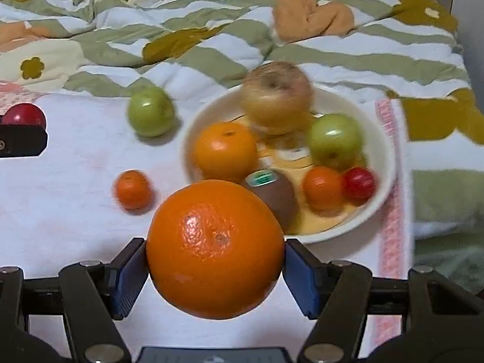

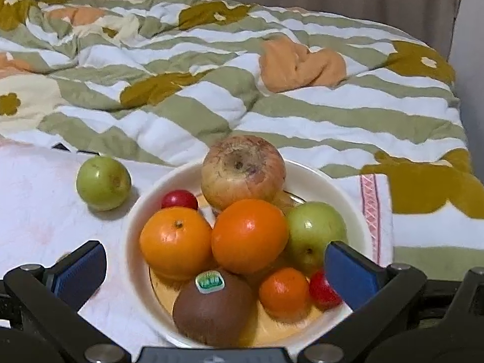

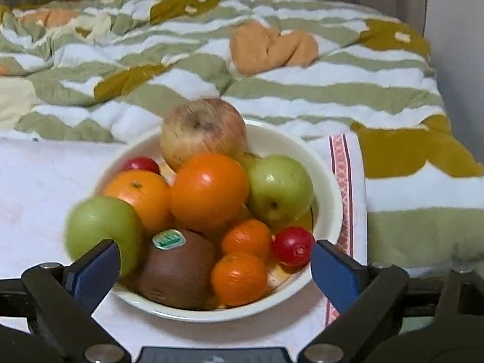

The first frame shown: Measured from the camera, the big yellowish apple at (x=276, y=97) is 338 mm away.
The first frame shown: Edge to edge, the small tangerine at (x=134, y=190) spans 34 mm.
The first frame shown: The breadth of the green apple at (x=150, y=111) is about 52 mm.
